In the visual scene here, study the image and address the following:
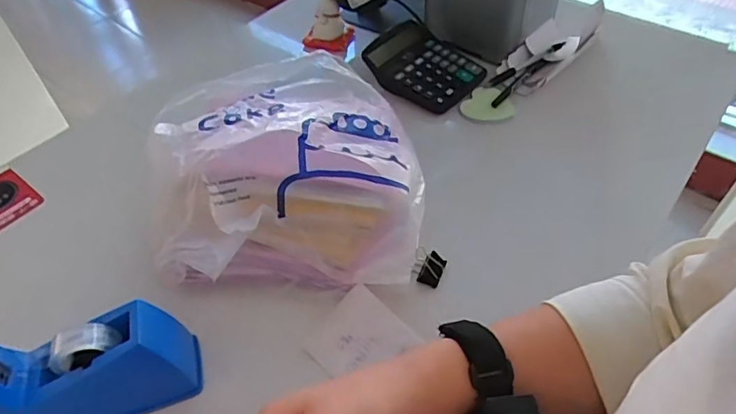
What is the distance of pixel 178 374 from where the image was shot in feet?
1.352

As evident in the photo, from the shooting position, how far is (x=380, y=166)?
488mm

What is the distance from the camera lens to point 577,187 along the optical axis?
0.852 meters

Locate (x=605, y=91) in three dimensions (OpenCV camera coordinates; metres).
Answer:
(0.352, -0.170, 0.753)

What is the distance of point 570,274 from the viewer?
38.43 inches

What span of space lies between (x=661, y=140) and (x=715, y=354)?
705mm

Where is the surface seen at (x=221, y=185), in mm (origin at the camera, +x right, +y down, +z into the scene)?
(-131, -19, 454)

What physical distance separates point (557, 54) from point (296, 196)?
17.06 inches

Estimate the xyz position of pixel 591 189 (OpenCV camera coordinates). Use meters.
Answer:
(0.378, -0.030, 0.858)

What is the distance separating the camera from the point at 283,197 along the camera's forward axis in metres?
0.483

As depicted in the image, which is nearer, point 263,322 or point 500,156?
point 263,322

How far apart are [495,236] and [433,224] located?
0.118 m

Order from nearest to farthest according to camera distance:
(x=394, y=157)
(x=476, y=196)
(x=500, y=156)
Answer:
(x=394, y=157), (x=500, y=156), (x=476, y=196)

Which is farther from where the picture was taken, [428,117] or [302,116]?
[428,117]

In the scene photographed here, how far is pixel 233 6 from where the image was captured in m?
2.678

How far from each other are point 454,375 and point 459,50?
0.567 metres

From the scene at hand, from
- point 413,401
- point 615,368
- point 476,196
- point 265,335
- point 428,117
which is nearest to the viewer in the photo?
point 413,401

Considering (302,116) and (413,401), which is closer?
(413,401)

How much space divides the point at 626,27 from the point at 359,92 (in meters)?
0.429

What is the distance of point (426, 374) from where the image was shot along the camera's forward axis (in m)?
0.298

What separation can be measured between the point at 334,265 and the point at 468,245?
501 millimetres

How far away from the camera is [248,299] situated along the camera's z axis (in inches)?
19.10

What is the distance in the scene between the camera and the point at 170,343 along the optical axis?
16.32 inches
